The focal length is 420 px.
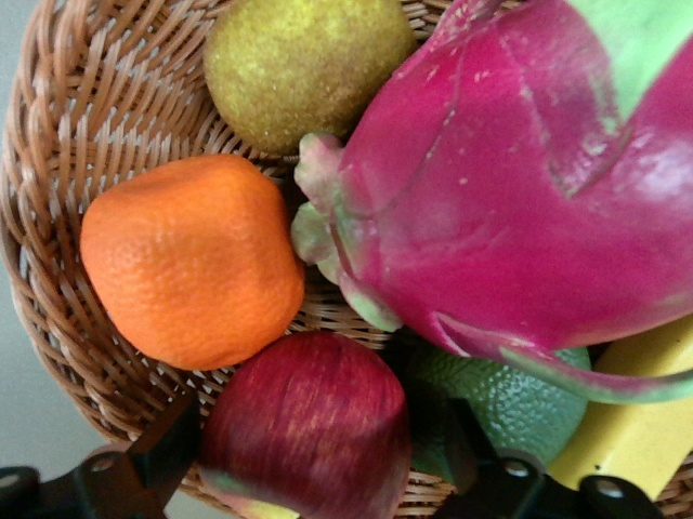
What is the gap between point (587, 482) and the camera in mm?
99

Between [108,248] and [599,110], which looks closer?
[599,110]

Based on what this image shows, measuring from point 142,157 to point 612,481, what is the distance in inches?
6.96

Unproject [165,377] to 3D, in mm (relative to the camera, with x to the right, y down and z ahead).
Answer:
(-76, 47, 172)

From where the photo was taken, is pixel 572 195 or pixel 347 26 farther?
pixel 347 26

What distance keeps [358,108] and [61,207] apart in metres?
0.104

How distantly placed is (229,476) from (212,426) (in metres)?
0.016

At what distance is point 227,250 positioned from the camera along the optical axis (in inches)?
4.84

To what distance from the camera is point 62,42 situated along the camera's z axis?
11.9 centimetres

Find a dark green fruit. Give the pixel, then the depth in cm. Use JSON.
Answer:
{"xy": [508, 406], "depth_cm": 14.4}

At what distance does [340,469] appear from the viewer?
0.120 metres

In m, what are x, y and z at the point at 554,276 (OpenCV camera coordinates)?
(0.046, 0.003, 0.094)

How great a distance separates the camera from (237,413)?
0.128m

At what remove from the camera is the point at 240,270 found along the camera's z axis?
125 mm

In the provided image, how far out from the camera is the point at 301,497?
0.390 ft

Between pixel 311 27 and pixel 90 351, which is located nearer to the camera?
pixel 311 27

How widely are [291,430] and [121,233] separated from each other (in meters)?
0.075

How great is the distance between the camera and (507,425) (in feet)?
0.475

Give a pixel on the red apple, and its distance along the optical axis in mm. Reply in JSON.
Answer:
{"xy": [309, 427], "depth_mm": 122}
